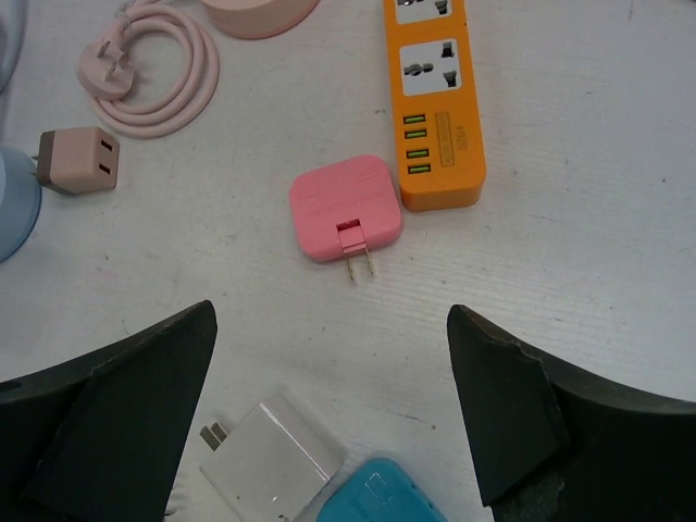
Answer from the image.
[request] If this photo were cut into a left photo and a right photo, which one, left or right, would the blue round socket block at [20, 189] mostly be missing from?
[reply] right
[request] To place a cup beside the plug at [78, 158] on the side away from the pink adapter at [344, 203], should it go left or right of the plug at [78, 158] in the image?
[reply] left
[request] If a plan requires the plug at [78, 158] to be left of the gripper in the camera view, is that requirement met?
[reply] yes
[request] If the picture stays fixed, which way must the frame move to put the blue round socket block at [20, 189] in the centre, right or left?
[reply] left
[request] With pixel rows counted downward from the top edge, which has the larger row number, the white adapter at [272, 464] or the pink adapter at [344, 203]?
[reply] the white adapter
